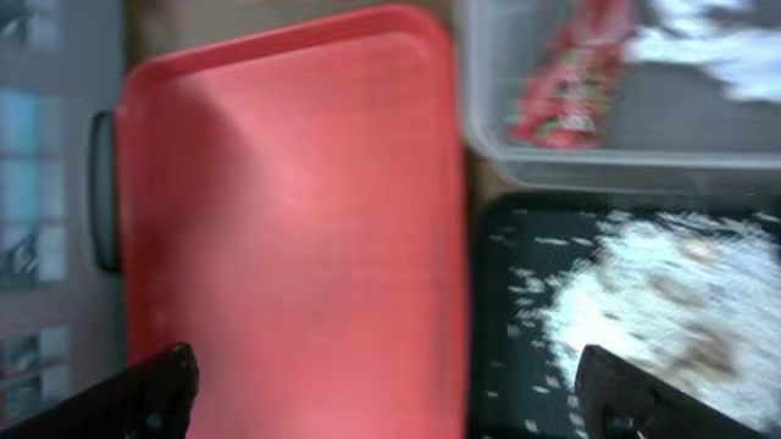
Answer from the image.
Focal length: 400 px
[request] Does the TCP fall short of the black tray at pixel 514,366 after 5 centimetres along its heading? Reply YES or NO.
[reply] YES.
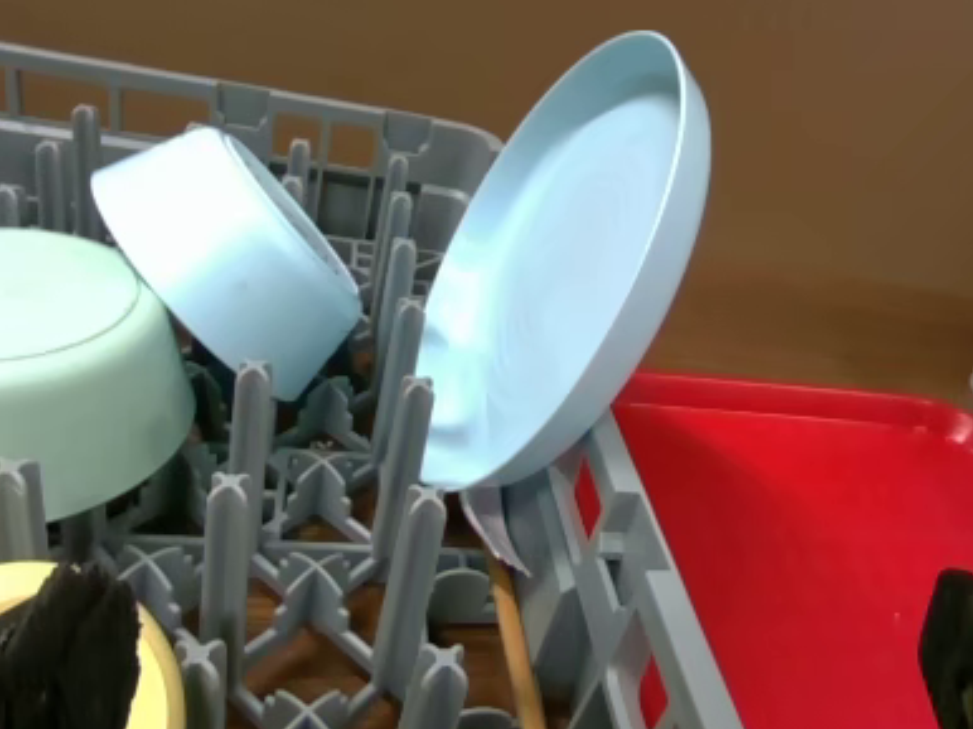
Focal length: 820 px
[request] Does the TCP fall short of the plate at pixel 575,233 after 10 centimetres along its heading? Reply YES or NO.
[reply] YES.
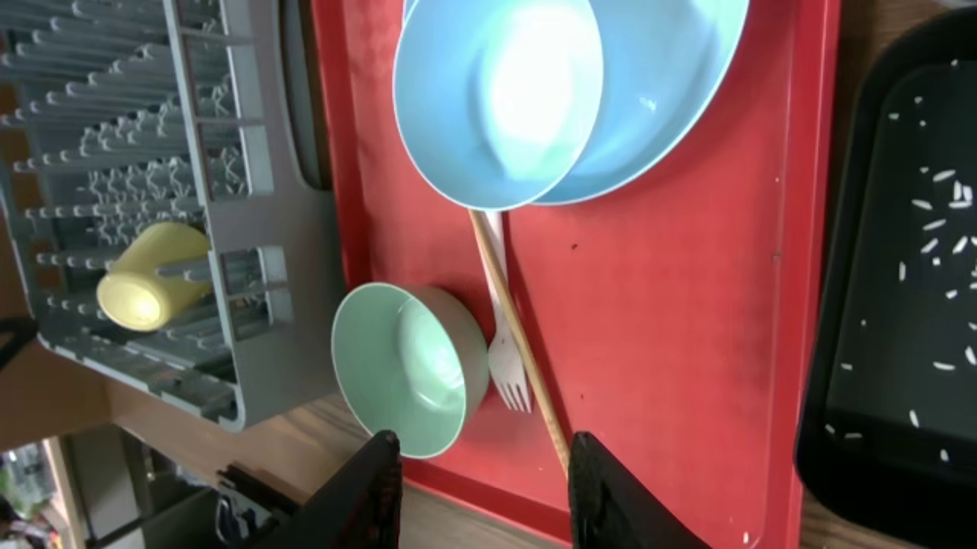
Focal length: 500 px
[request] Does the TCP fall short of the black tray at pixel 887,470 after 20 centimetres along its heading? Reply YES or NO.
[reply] NO.
